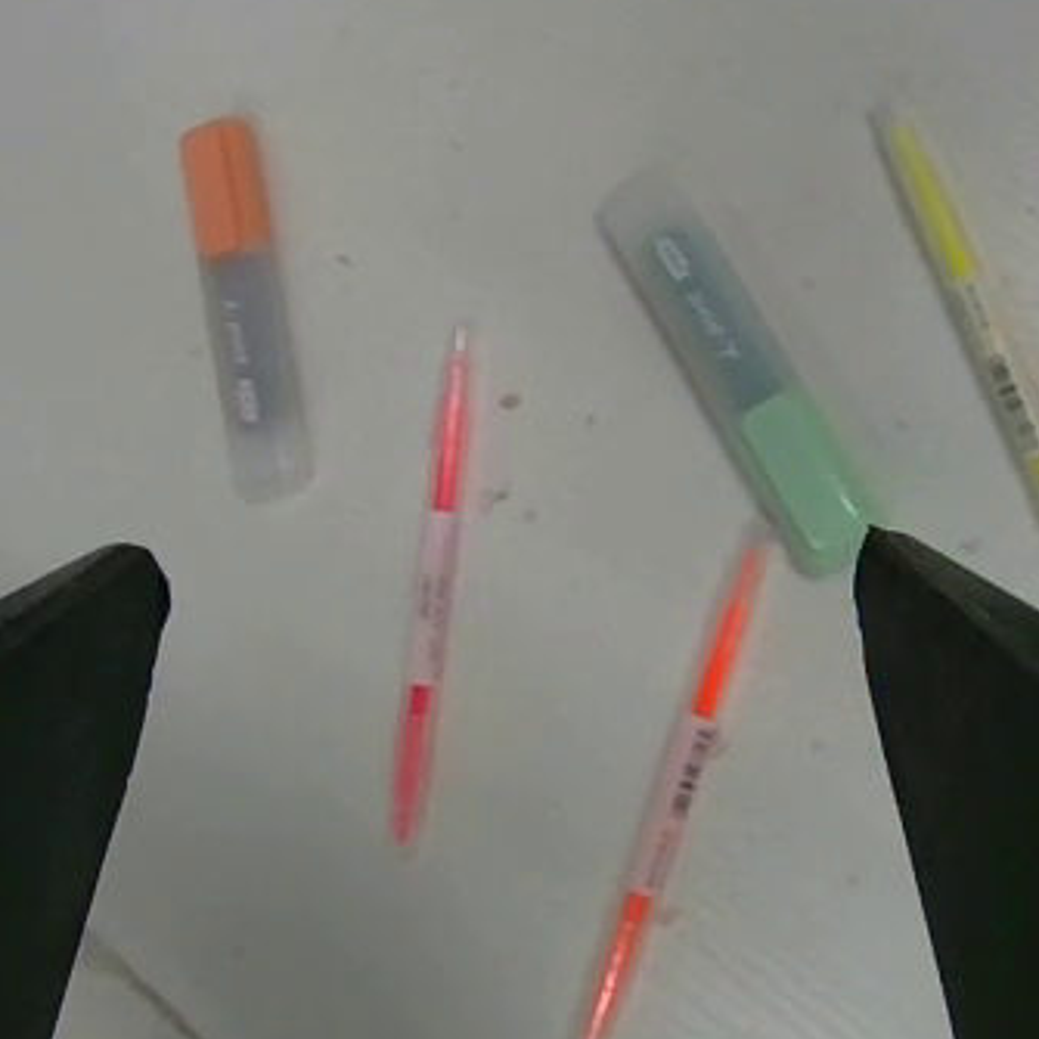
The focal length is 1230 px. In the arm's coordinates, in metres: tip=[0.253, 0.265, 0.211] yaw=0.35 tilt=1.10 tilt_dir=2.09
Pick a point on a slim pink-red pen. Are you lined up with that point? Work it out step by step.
Slim pink-red pen: at (435, 572)
Going straight down, the gripper lands at: (757, 615)
Gap right in the image ≈ -0.090 m
Gap up in the image ≈ 0.014 m
Image right, in the arm's axes = (cos(yaw), sin(yaw)) = (cos(0.35), sin(0.35)) = (0.939, 0.343)
Image up, in the arm's axes = (-sin(yaw), cos(yaw)) = (-0.343, 0.939)
Move = gap right · image right + gap up · image up = -0.090 · (0.939, 0.343) + 0.014 · (-0.343, 0.939) = (-0.089, -0.018) m
Target = tip + move = (0.253, 0.265) + (-0.089, -0.018) = (0.164, 0.247) m
Distance to move = √((-0.089)² + (-0.018)²) = 0.091 m
Lined up (within 0.02 m)? 0.091 ≥ 0.02, so no
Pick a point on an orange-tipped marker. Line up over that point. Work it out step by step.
Orange-tipped marker: at (690, 742)
Going straight down, the gripper lands at: (757, 615)
Gap right in the image ≈ -0.020 m
Gap up in the image ≈ -0.033 m
Image right, in the arm's axes = (cos(yaw), sin(yaw)) = (cos(0.35), sin(0.35)) = (0.939, 0.343)
Image up, in the arm's axes = (-sin(yaw), cos(yaw)) = (-0.343, 0.939)
Move = gap right · image right + gap up · image up = -0.020 · (0.939, 0.343) + (-0.033) · (-0.343, 0.939) = (-0.007, -0.038) m
Target = tip + move = (0.253, 0.265) + (-0.007, -0.038) = (0.246, 0.227) m
Distance to move = √((-0.007)² + (-0.038)²) = 0.039 m
Lined up before moving (within 0.02 m)? 0.039 ≥ 0.02, so no
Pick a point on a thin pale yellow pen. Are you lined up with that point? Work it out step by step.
Thin pale yellow pen: at (925, 190)
Going straight down, the gripper lands at: (757, 615)
Gap right in the image ≈ 0.050 m
Gap up in the image ≈ 0.106 m
Image right, in the arm's axes = (cos(yaw), sin(yaw)) = (cos(0.35), sin(0.35)) = (0.939, 0.343)
Image up, in the arm's axes = (-sin(yaw), cos(yaw)) = (-0.343, 0.939)
Move = gap right · image right + gap up · image up = 0.050 · (0.939, 0.343) + 0.106 · (-0.343, 0.939) = (0.011, 0.117) m
Target = tip + move = (0.253, 0.265) + (0.011, 0.117) = (0.264, 0.382) m
Distance to move = √(0.011² + 0.117²) = 0.118 m
Lined up (within 0.02 m)? 0.118 ≥ 0.02, so no
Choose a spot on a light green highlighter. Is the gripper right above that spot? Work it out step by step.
Light green highlighter: at (780, 438)
Going straight down, the gripper lands at: (757, 615)
Gap right in the image ≈ 0.010 m
Gap up in the image ≈ 0.043 m
Image right, in the arm's axes = (cos(yaw), sin(yaw)) = (cos(0.35), sin(0.35)) = (0.939, 0.343)
Image up, in the arm's axes = (-sin(yaw), cos(yaw)) = (-0.343, 0.939)
Move = gap right · image right + gap up · image up = 0.010 · (0.939, 0.343) + 0.043 · (-0.343, 0.939) = (-0.005, 0.044) m
Target = tip + move = (0.253, 0.265) + (-0.005, 0.044) = (0.248, 0.309) m
Distance to move = √((-0.005)² + 0.044²) = 0.044 m
Lined up (within 0.02 m)? 0.044 ≥ 0.02, so no
